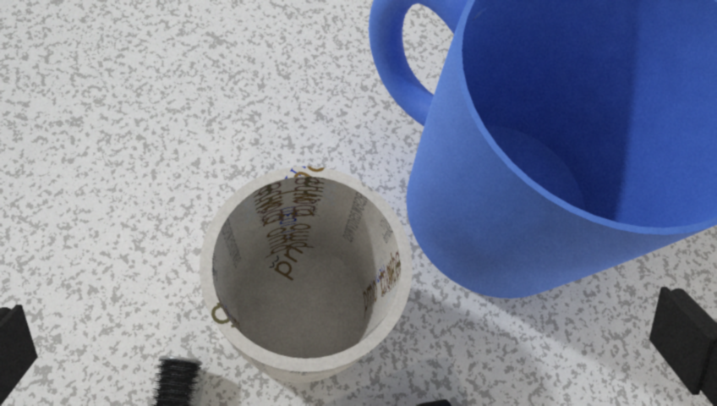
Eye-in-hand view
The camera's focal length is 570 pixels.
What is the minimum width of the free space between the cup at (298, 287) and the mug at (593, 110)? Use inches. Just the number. 0.6
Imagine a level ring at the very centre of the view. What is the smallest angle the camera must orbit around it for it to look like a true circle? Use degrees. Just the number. 23
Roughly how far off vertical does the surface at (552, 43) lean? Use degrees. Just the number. 4
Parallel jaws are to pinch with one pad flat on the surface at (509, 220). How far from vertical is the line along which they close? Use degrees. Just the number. 87
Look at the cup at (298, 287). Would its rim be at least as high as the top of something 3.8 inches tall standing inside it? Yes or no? No
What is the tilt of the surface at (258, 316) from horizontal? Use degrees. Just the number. 0
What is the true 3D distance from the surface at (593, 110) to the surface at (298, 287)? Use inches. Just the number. 4.1
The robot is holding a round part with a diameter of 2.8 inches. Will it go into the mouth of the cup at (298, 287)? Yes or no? No
